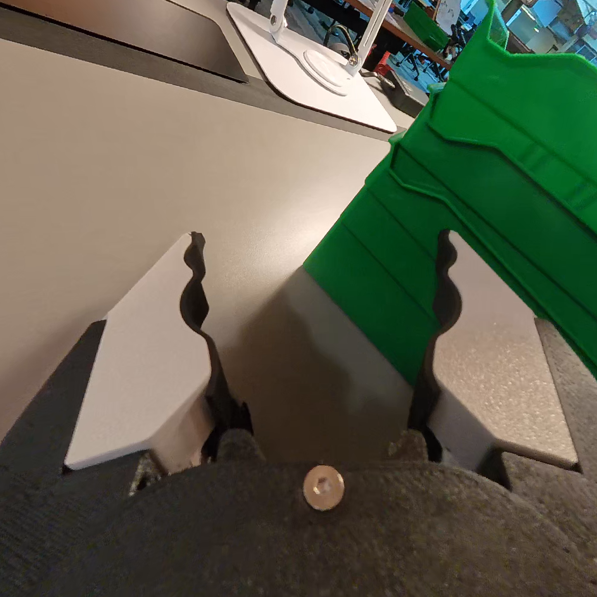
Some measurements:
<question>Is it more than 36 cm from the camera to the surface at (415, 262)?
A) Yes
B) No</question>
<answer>B) No</answer>
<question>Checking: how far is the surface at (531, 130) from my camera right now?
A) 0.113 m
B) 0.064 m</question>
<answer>A) 0.113 m</answer>
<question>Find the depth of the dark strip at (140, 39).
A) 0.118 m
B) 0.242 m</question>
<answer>B) 0.242 m</answer>
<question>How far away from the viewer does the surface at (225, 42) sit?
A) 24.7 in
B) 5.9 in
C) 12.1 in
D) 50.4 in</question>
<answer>C) 12.1 in</answer>
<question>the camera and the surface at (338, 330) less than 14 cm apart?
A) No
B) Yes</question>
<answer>A) No</answer>
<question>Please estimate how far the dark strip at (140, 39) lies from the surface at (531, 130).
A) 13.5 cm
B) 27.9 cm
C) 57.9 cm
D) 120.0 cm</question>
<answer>B) 27.9 cm</answer>
